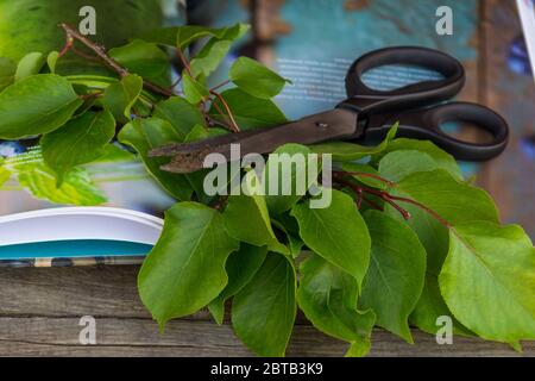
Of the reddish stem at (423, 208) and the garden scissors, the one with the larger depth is the garden scissors.
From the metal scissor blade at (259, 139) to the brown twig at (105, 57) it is 10.8 cm.
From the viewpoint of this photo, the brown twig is 59.5 cm away.
